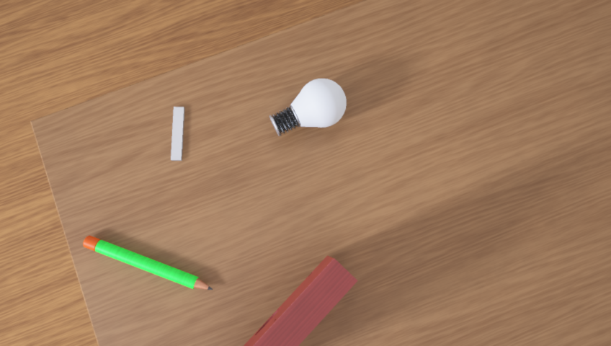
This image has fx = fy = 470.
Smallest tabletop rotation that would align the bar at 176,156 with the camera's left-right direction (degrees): 89
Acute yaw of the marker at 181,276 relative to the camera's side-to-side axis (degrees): 20
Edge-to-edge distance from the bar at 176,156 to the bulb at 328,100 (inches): 3.9
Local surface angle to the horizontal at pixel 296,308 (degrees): 0
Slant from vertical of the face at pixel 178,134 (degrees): 88
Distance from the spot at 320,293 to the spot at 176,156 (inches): 9.5
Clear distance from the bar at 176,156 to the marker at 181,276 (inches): 4.2
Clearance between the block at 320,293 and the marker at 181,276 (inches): 2.5
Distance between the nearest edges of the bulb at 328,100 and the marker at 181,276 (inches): 6.8
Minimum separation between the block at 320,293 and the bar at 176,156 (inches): 7.4
